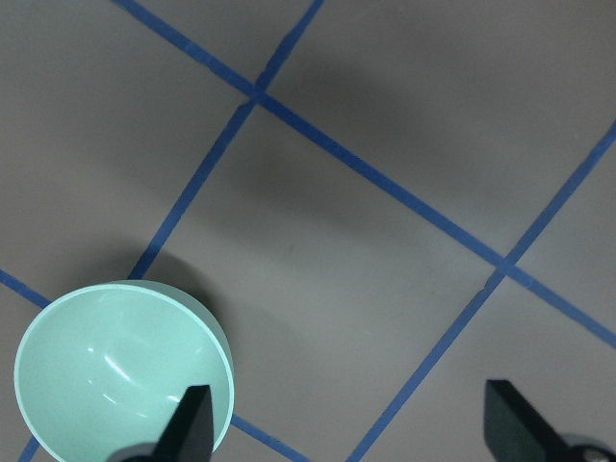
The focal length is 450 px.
Query: How long is a straight line from the fingertips to the green bowl near <110, 356>?
A. 6.1 cm B. 12.5 cm C. 25.9 cm
Result: C. 25.9 cm
